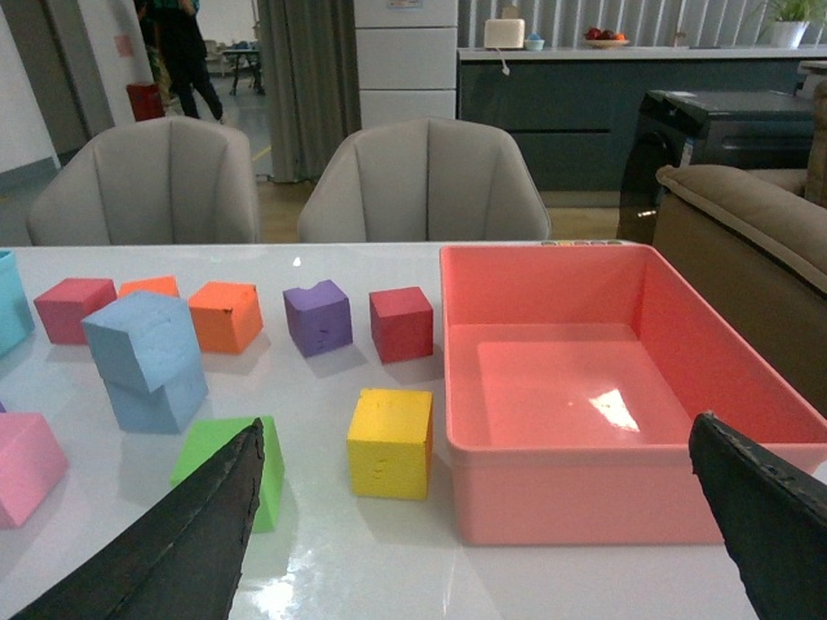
Robot: what's my move to the pink bin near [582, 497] in my own frame, on all axes?
[1] 0.10 m to the left, 0.20 m up, 0.16 m forward [2] 0.10 m to the right, 0.20 m down, 0.16 m forward [3] 0.10 m to the right, 0.20 m up, 0.16 m forward [4] 0.10 m to the left, 0.20 m down, 0.16 m forward
=> 2
